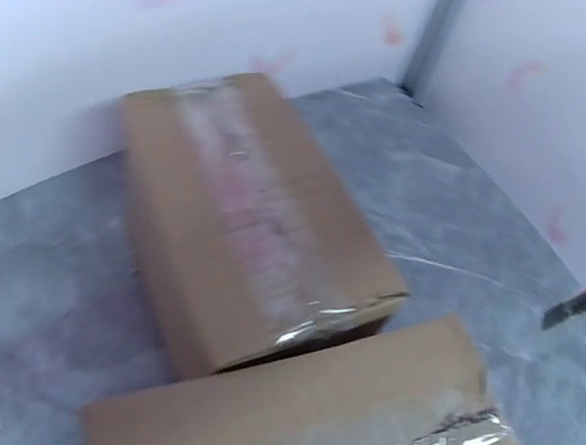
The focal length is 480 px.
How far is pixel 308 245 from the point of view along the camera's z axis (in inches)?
11.60

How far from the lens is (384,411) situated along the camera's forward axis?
0.238 m

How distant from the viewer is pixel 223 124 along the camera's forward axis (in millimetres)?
352

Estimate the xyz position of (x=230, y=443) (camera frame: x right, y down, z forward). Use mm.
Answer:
(-30, 106, 210)

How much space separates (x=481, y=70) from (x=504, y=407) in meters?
0.508

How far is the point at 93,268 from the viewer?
0.433 meters

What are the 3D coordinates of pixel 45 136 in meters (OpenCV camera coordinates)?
(-0.259, -0.097, 0.446)

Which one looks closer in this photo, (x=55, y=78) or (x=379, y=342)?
(x=379, y=342)

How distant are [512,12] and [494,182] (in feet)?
0.879

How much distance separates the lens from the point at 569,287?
22.50 inches

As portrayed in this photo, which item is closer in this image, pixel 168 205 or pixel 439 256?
pixel 168 205

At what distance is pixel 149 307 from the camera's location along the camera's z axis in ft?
1.383

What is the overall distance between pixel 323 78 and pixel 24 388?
1.828ft

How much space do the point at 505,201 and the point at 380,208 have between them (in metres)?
0.220

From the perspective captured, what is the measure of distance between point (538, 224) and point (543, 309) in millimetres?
207

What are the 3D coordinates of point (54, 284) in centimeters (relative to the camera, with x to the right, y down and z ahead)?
(-22.8, 5.6, 41.1)

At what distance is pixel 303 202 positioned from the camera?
1.040ft

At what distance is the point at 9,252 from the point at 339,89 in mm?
515

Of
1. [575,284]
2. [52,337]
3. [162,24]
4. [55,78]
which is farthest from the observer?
[575,284]

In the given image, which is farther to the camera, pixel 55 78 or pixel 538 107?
pixel 538 107

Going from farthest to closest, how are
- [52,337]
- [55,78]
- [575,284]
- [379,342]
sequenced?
[575,284] → [55,78] → [52,337] → [379,342]

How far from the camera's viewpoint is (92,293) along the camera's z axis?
41.6 cm

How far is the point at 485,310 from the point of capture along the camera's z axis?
0.507 m
